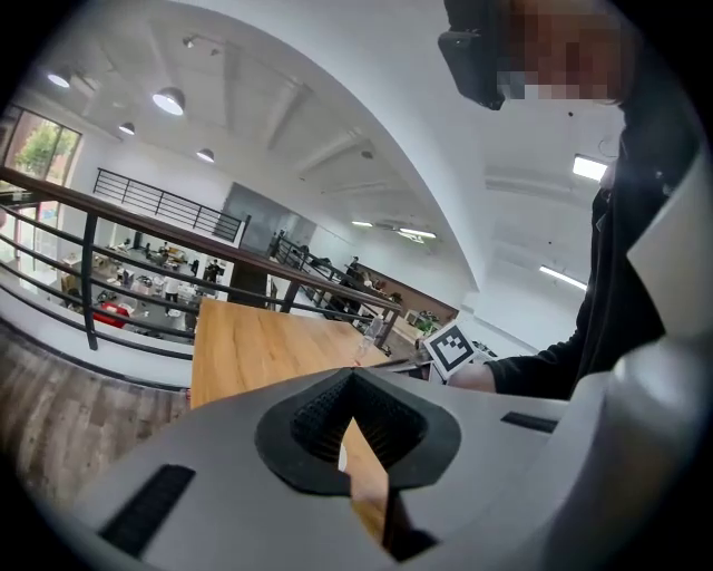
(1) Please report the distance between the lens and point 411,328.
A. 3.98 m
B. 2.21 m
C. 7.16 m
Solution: B
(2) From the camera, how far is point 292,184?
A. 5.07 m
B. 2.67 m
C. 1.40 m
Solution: A
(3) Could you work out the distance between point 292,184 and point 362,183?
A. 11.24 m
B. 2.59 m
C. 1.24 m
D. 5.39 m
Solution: B
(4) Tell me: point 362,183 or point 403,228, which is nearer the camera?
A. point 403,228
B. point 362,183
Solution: B
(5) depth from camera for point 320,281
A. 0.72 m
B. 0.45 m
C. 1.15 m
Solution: C
